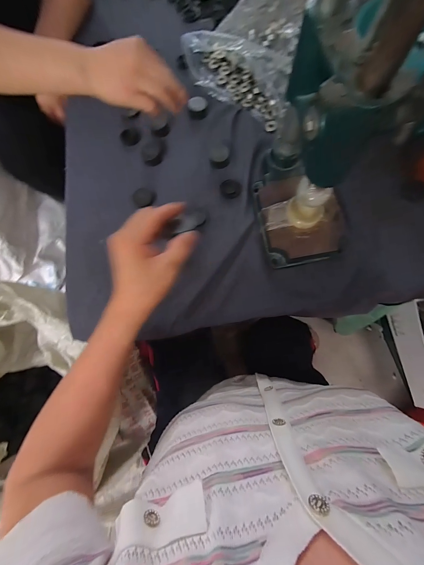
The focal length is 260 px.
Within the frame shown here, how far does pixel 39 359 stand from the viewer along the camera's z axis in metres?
0.51

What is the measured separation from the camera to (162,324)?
14.46 inches

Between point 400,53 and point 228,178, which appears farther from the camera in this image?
point 228,178

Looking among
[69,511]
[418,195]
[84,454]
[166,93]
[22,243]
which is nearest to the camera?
[69,511]

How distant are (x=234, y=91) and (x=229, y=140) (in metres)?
0.11

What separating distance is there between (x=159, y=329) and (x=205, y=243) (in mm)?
142

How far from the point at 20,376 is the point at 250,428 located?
0.56 meters

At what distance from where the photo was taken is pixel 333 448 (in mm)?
207

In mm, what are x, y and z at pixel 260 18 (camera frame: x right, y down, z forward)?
(94, -506, 499)

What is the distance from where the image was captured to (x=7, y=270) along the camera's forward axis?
693 mm

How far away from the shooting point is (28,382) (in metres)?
0.56

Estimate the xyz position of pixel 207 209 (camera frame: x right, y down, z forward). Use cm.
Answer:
(-0.7, -11.7, 41.5)

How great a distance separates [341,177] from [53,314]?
1.434 feet

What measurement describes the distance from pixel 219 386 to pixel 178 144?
1.369 ft

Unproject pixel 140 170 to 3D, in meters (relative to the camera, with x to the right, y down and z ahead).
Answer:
(-0.122, -0.191, 0.443)

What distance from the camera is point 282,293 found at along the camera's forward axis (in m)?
0.38

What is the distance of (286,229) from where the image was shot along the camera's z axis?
373 mm

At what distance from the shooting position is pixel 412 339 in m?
0.65

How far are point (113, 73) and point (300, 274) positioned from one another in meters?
0.37

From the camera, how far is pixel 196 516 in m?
0.18

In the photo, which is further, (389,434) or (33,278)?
(33,278)

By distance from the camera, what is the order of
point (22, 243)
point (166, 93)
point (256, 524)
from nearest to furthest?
1. point (256, 524)
2. point (166, 93)
3. point (22, 243)

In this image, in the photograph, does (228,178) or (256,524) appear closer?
(256,524)
